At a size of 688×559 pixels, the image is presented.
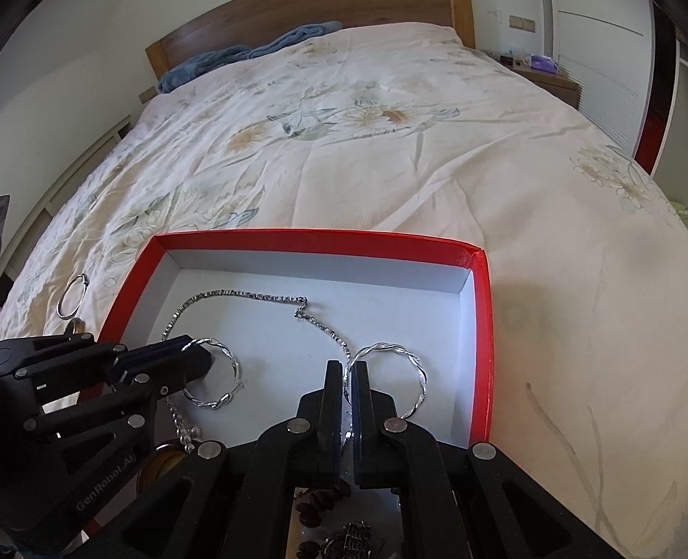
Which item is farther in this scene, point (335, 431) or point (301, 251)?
point (301, 251)

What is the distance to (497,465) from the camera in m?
0.052

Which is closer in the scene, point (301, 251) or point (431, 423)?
point (431, 423)

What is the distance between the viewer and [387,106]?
31.6cm

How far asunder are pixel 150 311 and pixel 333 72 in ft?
2.209

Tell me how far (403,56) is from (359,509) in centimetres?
93.4

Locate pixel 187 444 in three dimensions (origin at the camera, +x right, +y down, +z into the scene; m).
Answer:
(-0.078, 0.080, 0.107)

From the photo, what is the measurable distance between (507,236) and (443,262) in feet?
0.176

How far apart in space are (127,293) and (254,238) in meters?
0.099

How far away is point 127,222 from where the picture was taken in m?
0.277

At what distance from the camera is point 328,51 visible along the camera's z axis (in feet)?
2.578

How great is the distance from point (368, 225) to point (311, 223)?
0.038 metres

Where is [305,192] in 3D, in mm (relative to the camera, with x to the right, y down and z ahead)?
(-29, -66, 209)

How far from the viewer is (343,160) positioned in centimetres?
22.7

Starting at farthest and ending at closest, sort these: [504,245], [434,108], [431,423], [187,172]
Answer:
[187,172] > [434,108] > [504,245] > [431,423]

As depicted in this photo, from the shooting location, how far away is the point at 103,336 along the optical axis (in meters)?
0.127

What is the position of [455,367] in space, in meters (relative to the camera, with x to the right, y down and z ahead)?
(0.052, 0.040, 0.120)

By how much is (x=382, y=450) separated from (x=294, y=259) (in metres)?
0.106

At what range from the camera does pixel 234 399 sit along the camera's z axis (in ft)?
0.425

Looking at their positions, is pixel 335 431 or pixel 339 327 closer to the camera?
pixel 335 431

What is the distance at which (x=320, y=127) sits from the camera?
30.2 cm

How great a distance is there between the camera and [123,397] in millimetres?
81

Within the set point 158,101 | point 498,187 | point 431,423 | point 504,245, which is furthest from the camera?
point 158,101
